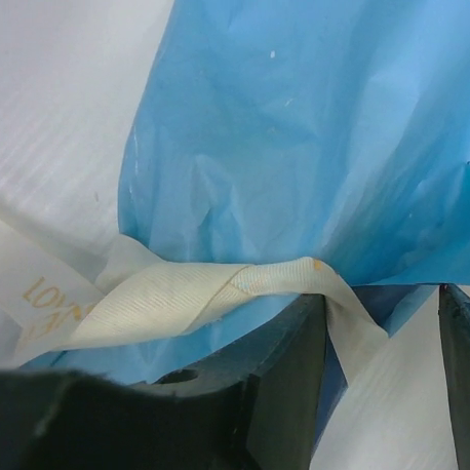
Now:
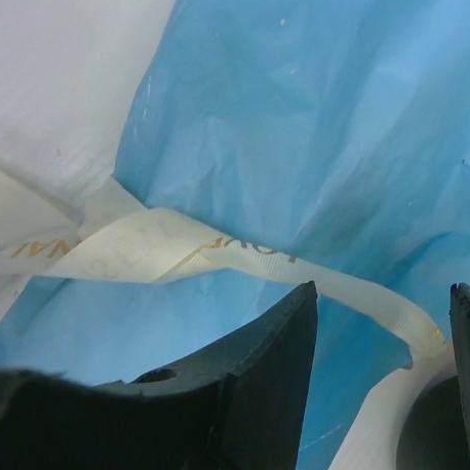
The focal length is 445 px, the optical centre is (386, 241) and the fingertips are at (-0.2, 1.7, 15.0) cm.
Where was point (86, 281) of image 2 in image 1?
[117, 347]
